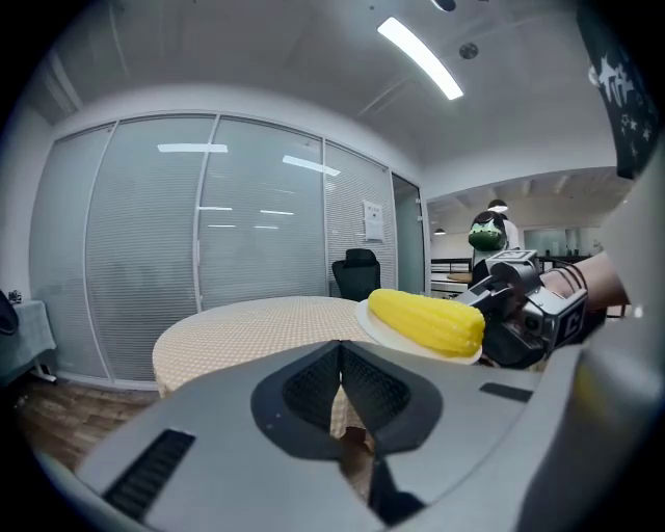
depth at the spot at (373, 152):
189 centimeters
depth separation the spot at (241, 268) to the spot at (405, 269):
149 centimeters
viewer distance to the spot at (281, 322):
65 centimeters
the spot at (467, 281) camera range:
164 centimeters
